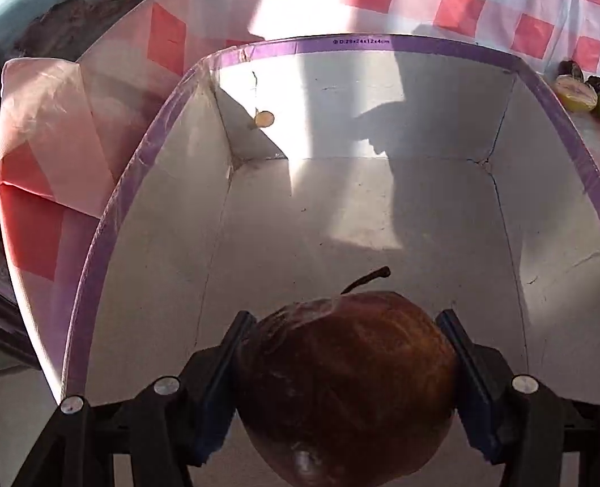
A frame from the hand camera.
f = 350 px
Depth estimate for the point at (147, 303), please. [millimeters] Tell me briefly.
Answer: Measured from the camera, the point at (147, 303) is 196 mm away.
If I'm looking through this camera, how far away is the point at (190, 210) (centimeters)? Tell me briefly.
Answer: Seen from the camera, the point at (190, 210) lies at a depth of 24.5 cm.
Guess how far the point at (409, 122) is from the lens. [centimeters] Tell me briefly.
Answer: The distance from the camera to the point at (409, 122) is 26.9 cm.
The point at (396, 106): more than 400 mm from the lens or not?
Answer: No.
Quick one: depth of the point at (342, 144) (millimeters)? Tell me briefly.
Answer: The point at (342, 144) appears at a camera distance of 300 mm.
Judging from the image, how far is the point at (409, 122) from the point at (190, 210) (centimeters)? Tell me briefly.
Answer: Going straight from the point at (409, 122) to the point at (190, 210) covers 18.9 cm.
